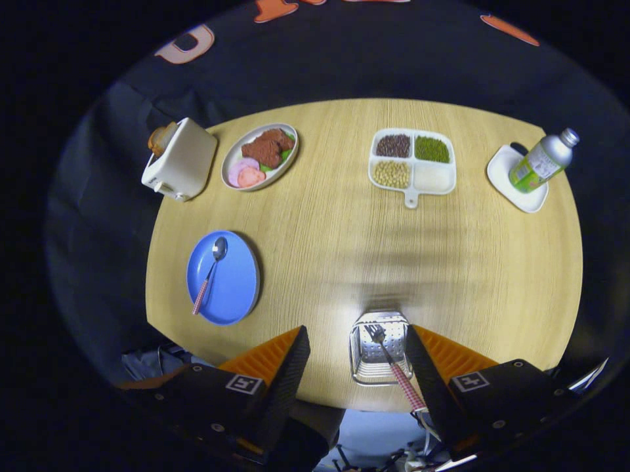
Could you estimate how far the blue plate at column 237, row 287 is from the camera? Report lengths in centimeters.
Approx. 39.0cm.
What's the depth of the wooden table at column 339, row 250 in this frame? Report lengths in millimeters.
Approx. 345mm.
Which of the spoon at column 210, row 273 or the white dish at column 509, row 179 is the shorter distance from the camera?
The white dish.
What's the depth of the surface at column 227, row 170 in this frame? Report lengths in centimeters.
Approx. 48.6cm.
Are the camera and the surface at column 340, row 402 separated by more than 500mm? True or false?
False.
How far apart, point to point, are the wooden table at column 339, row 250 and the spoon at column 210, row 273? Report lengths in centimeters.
Approx. 28.5cm.
